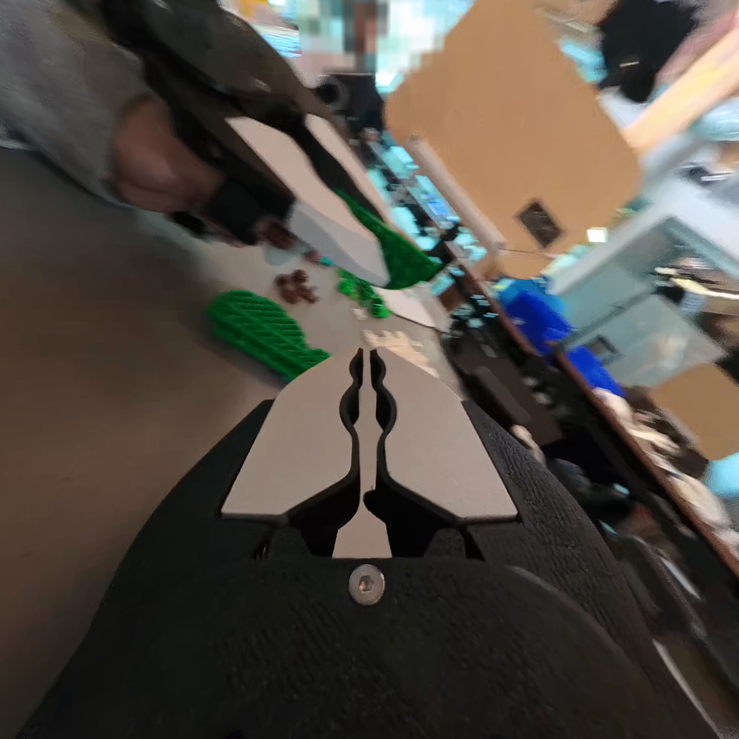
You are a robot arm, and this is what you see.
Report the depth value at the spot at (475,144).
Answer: about 0.44 meters
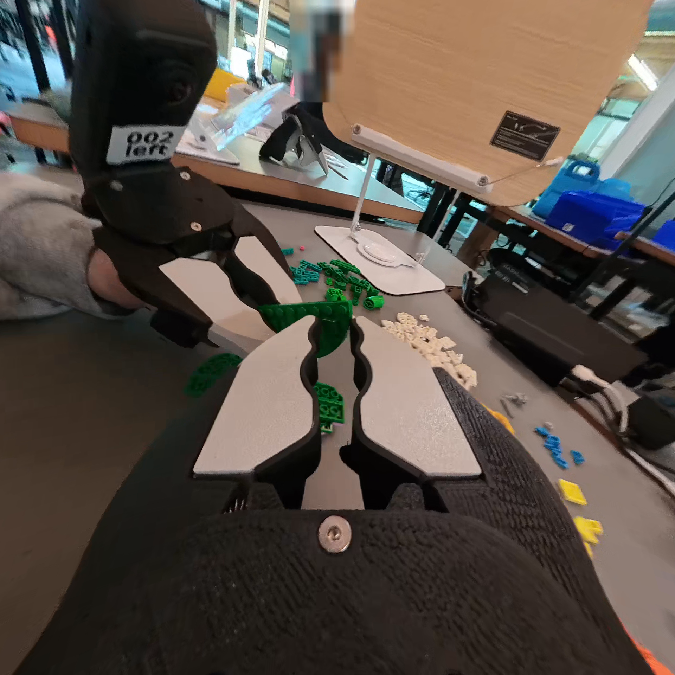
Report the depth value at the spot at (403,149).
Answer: about 0.39 meters
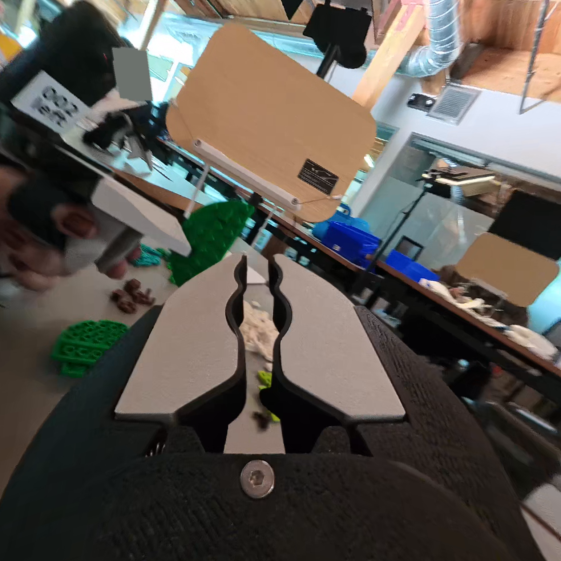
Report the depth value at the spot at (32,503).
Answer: about 0.05 meters
